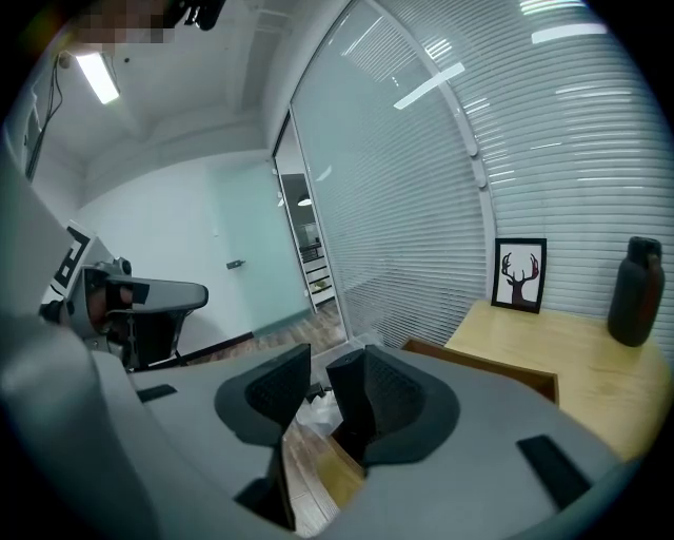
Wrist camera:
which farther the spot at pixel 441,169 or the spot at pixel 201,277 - The spot at pixel 201,277
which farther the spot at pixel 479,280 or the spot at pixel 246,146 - The spot at pixel 246,146
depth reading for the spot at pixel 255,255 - 1.93 m
